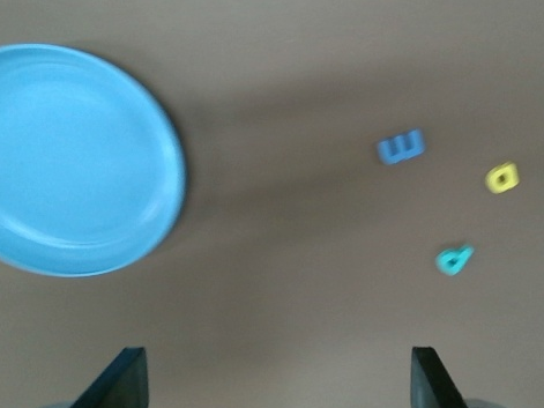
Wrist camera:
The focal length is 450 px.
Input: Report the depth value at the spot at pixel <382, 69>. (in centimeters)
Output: Approx. 37.7 cm
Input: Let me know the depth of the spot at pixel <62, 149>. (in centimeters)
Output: Approx. 39.0 cm
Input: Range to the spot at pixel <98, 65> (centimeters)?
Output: Approx. 34.8 cm
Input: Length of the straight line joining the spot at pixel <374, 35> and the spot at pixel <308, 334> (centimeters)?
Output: Approx. 30.4 cm
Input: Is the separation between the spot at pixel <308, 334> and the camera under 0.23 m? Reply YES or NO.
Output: NO
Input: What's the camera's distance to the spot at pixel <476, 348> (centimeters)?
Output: Approx. 49.2 cm
